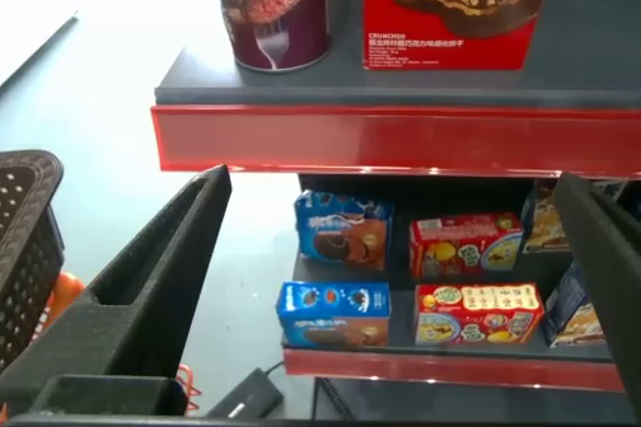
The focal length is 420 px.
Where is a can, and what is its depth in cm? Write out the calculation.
Location: (275, 3)
Opposite edges: (225, 22), (327, 22)
Apparent size = 327 - 225 = 102 px
Physical size ≈ 6.0 cm
Depth = focal length × physical size / apparent size = 420 × 6.0 / 102 = 24.7 cm
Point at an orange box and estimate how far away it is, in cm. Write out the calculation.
Location: (467, 314)
Opposite edges: (416, 314), (542, 313)
Apparent size = √((542 - 416)² + (314 - 313)²) = 126 px
Physical size ≈ 14.9 cm
Depth = focal length × physical size / apparent size = 420 × 14.9 / 126 = 49.7 cm
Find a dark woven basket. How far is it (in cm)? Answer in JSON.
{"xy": [6, 242], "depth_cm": 26.7}
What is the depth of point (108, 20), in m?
2.545
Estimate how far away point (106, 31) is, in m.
2.472
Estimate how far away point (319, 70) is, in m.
0.255
